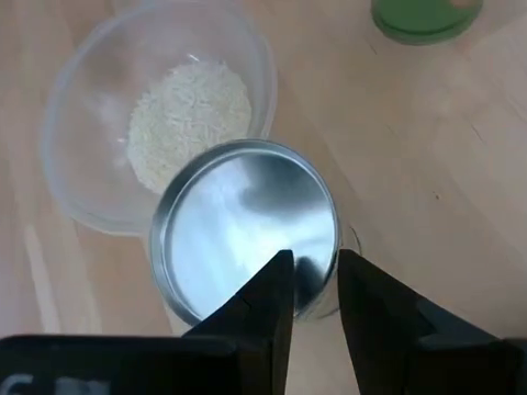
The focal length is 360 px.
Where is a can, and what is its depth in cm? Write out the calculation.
Pixel: (247, 207)
Endpoints: (149, 236), (340, 225)
Span in the image = √((340 − 149)² + (236 − 225)²) = 191 px
True span ≈ 6.7 cm
Distance = focal length × true span ÷ span in the image = 360 × 6.7 ÷ 191 = 12.6 cm
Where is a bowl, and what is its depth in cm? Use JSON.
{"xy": [171, 33], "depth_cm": 24.0}
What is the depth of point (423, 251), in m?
0.190
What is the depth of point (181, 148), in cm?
23.8
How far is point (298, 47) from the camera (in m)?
0.247
